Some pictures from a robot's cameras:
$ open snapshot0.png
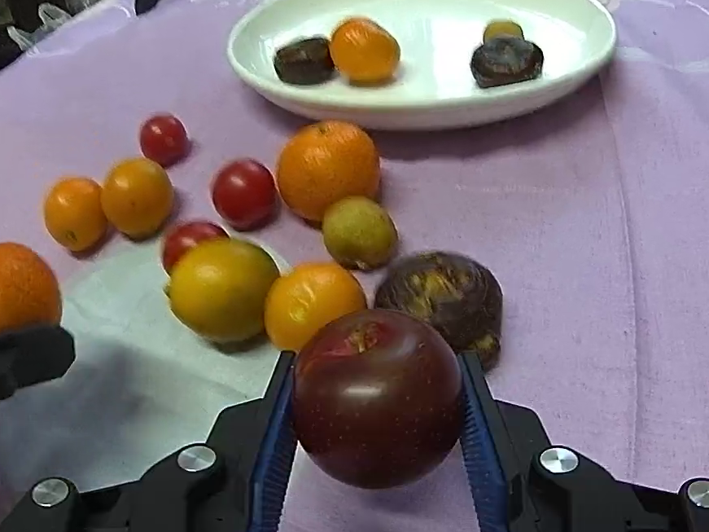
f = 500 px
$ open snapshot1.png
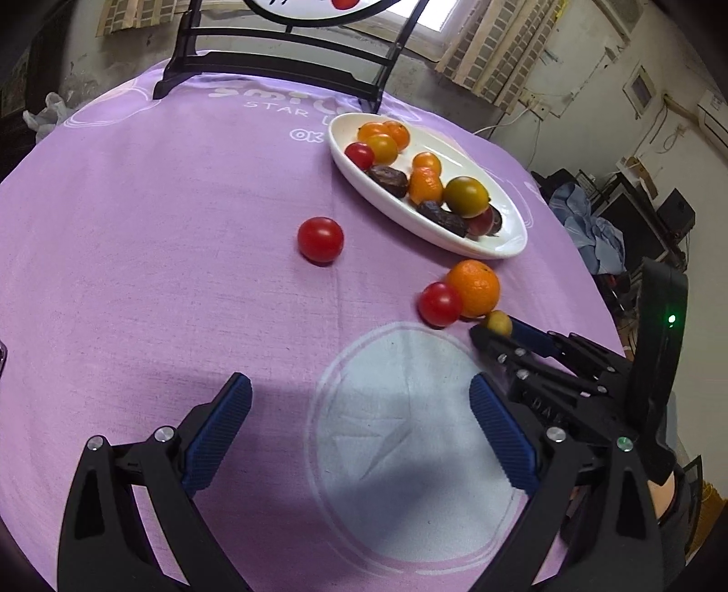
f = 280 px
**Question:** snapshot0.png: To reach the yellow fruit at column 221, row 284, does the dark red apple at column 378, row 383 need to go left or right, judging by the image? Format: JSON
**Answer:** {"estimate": "left"}

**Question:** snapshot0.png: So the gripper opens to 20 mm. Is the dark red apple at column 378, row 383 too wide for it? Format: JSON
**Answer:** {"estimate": true}

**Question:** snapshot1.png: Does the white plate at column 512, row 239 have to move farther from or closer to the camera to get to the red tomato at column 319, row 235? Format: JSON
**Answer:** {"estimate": "closer"}

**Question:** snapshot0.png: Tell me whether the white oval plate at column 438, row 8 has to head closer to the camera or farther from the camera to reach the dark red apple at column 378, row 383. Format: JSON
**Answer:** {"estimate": "closer"}

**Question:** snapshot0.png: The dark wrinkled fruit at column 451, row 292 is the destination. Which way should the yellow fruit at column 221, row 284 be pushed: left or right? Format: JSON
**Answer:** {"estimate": "right"}

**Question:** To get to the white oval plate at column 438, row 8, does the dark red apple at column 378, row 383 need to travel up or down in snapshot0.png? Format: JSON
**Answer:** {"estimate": "up"}

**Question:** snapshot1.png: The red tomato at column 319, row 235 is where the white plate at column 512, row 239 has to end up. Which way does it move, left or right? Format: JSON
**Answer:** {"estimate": "left"}

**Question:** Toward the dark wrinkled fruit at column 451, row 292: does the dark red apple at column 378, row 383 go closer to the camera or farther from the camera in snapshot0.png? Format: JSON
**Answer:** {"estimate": "farther"}

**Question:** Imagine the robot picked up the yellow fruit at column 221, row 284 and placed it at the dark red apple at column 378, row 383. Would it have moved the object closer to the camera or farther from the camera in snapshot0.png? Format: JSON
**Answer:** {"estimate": "closer"}

